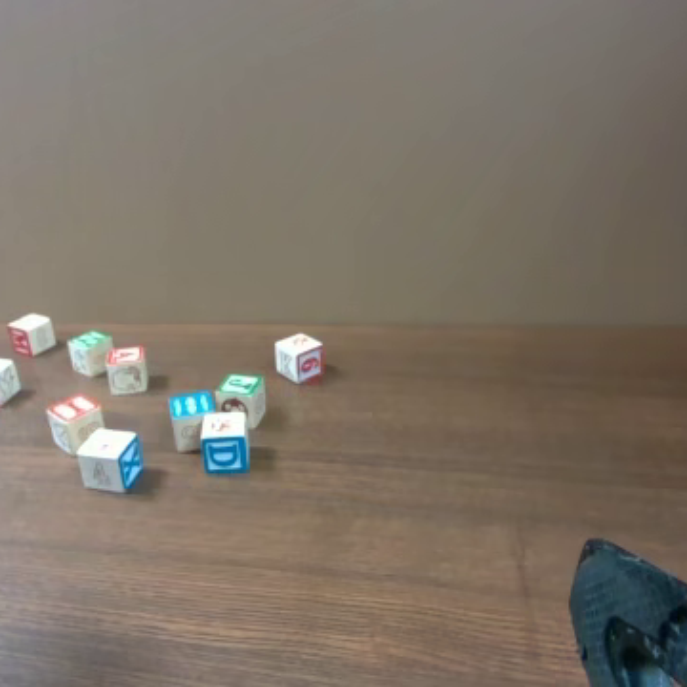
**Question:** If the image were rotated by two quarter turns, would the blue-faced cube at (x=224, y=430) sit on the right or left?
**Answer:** right

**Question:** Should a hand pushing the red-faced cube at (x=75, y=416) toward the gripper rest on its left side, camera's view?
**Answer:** yes

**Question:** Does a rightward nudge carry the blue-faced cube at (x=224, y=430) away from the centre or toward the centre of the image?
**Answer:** toward the centre

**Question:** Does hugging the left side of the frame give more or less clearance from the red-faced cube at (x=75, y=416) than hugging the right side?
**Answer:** less

